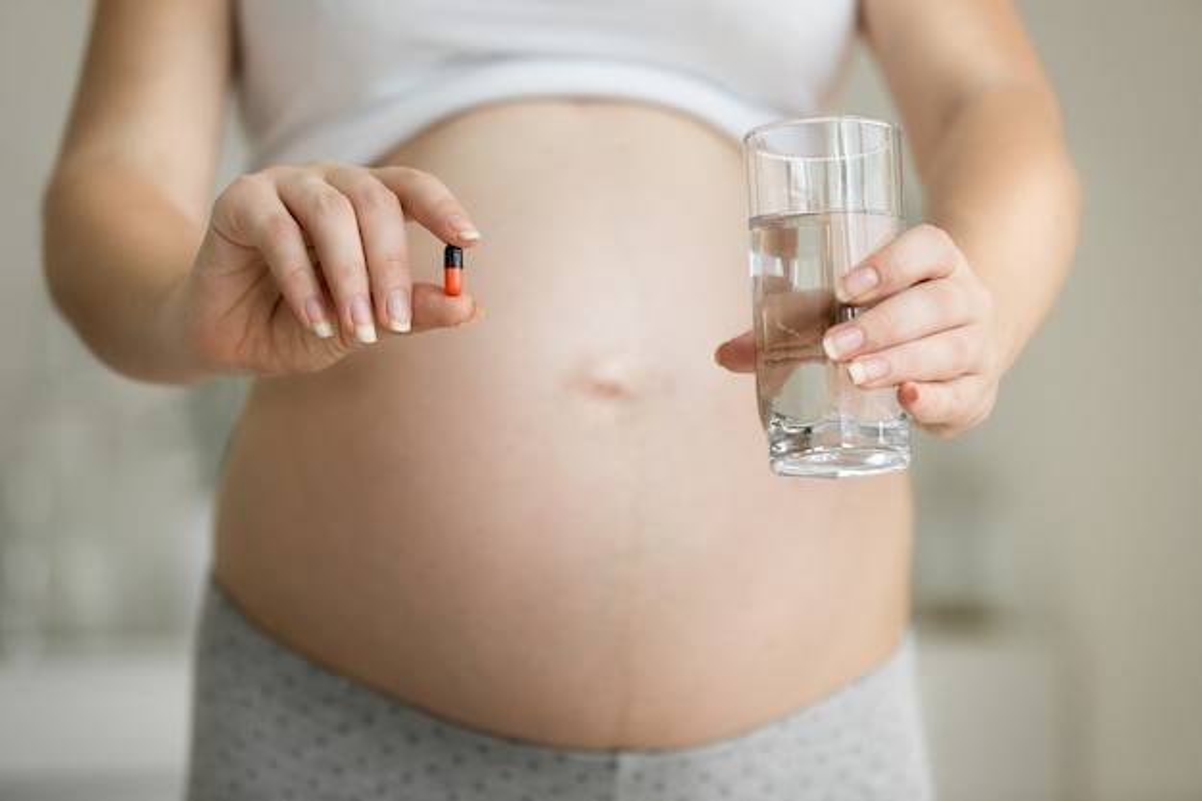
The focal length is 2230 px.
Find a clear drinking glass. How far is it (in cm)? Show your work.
Pixel: (797, 291)
Edges: (817, 118), (824, 475)
Apparent size = √((824 − 817)² + (475 − 118)²) = 357 px
Physical size ≈ 14.0 cm
Distance from the camera = focal length × physical size / apparent size = 2230 × 14.0 / 357 = 87.5 cm
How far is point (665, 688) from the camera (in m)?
1.088
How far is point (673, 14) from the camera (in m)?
1.168
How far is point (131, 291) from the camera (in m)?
0.981
